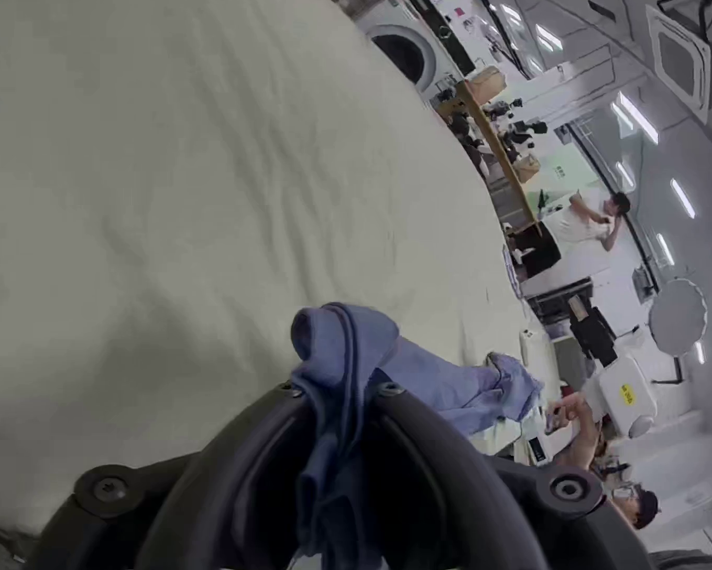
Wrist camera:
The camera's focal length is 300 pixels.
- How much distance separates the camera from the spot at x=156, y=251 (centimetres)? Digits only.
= 14.3
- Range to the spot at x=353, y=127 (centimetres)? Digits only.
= 38.9
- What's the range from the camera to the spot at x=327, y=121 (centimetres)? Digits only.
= 33.6
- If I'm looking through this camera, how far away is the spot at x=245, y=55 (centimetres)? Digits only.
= 24.2
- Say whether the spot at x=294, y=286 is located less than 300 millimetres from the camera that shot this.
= yes
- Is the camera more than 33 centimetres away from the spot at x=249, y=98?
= no
